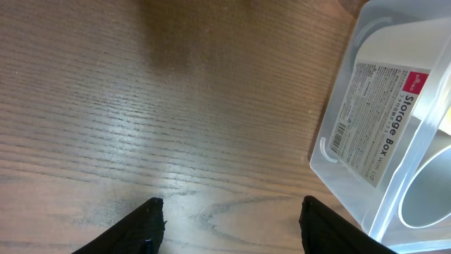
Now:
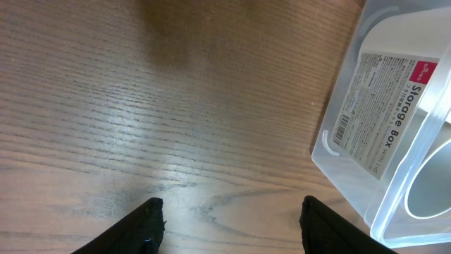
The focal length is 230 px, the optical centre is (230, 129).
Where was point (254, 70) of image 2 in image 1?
[252, 79]
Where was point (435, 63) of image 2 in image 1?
[426, 74]
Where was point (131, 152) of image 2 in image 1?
[131, 161]
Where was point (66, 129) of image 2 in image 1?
[67, 139]
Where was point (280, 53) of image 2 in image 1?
[277, 63]
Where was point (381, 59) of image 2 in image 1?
[375, 69]
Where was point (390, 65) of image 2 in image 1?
[383, 75]
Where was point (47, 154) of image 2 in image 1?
[48, 164]
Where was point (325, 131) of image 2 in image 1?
[323, 138]
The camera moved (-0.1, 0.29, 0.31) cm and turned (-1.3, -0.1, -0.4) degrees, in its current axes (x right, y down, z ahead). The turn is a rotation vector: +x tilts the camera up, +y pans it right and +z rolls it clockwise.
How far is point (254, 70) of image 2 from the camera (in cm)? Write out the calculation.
In image 1: (252, 79)
Lens distortion: small
Corrected for the turn = (252, 79) rotated by (1.3, 0.1, 0.4) degrees = (253, 74)
Disparity in y = 74 - 70 = 4 px, too small to triangulate
Depth by eye ≈ 18.8 cm
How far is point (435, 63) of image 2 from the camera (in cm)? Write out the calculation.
In image 1: (426, 74)
Lens distortion: small
Corrected for the turn = (426, 74) rotated by (1.3, 0.1, 0.4) degrees = (428, 70)
Disparity in x = 428 - 435 = -7 px, too small to triangulate
Depth by eye ≈ 12.2 cm
